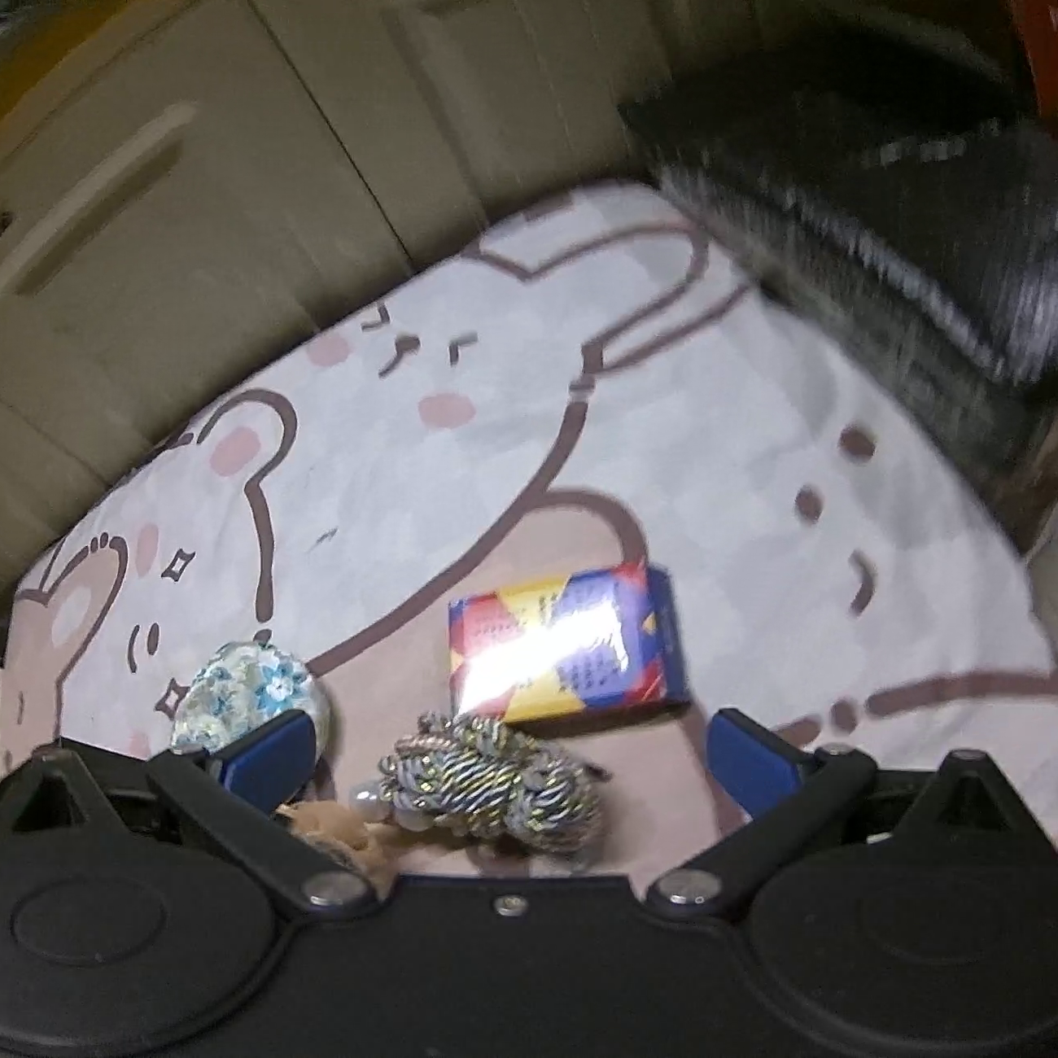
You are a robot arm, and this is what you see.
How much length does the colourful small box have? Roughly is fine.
0.09 metres.

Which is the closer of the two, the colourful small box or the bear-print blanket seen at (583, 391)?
The colourful small box.

